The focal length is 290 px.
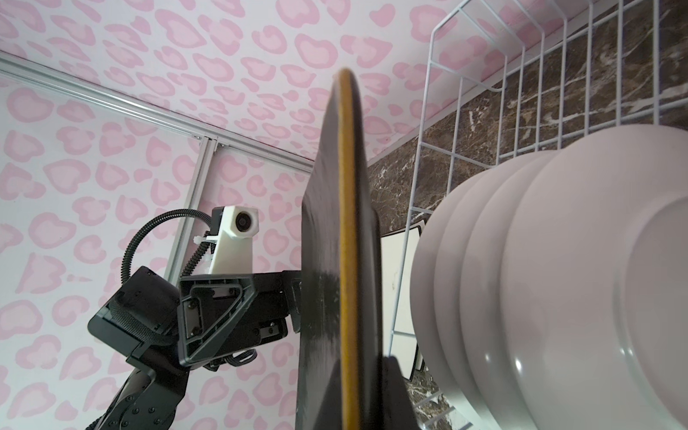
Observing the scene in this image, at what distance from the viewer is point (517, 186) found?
0.561 ft

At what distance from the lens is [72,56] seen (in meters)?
0.62

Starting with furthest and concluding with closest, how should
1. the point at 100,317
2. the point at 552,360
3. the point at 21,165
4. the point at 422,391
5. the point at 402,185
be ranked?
the point at 21,165 → the point at 402,185 → the point at 422,391 → the point at 100,317 → the point at 552,360

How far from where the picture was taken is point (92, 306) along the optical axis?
65.8 cm

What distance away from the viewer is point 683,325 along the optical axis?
4.83 inches

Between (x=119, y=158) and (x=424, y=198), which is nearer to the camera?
(x=424, y=198)

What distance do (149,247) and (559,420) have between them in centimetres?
80.8

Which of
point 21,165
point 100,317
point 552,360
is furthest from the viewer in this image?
point 21,165

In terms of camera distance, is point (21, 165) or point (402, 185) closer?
point (402, 185)

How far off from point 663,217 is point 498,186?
0.08 m

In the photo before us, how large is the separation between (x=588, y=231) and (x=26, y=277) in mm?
910

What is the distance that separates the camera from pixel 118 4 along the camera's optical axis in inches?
18.90

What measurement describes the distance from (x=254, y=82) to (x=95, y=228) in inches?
18.64

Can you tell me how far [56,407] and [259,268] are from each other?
448 mm

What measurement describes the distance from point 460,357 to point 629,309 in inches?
3.43

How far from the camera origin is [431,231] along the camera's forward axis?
20.6 cm

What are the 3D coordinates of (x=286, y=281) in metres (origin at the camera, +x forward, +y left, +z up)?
(0.334, 0.064, -0.070)

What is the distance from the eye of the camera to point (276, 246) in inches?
32.84

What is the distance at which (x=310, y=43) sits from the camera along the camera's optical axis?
47.3 centimetres

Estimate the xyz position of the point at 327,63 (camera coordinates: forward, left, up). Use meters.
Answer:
(0.508, 0.028, 0.251)

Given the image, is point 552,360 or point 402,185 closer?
point 552,360

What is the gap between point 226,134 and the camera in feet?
2.59

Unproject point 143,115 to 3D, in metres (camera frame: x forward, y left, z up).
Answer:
(0.730, 0.486, 0.228)
